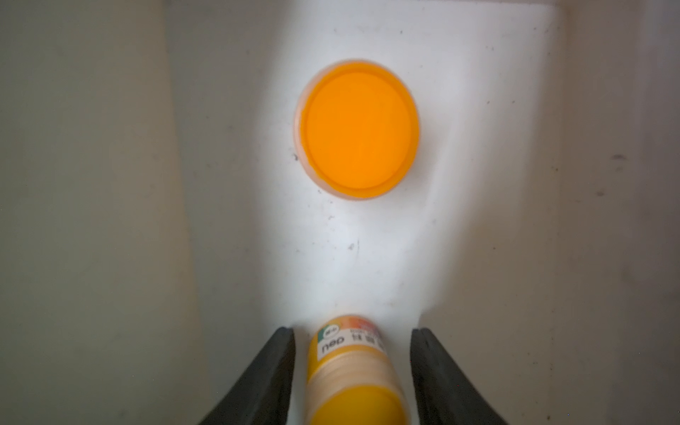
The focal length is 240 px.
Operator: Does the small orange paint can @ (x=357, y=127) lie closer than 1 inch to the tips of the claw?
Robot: No.
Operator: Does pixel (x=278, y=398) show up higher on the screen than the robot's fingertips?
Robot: No.
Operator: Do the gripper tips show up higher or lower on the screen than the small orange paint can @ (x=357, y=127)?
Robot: Lower.
